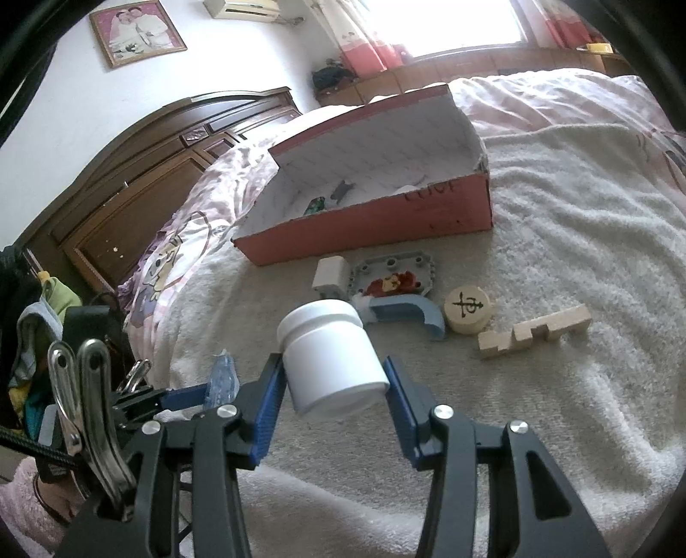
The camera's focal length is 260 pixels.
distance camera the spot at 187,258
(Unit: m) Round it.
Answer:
Close to 0.49 meters.
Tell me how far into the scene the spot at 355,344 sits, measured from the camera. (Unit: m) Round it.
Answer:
0.10 meters, roughly.
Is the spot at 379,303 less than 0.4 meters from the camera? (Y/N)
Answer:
Y
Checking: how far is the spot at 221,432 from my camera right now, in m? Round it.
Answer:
Roughly 0.06 meters from the viewpoint.
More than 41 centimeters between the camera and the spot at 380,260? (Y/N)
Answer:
N
